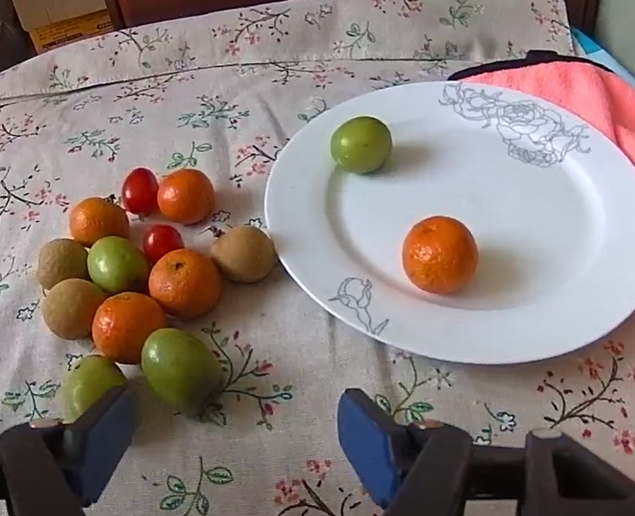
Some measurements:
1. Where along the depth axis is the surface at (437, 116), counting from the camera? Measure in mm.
318 millimeters
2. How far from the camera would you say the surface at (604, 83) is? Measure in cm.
32 centimeters
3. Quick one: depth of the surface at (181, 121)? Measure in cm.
35 centimeters
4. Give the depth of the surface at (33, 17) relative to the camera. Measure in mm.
511 millimeters
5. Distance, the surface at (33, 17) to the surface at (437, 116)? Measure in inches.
19 inches
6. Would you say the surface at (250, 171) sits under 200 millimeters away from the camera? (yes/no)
No
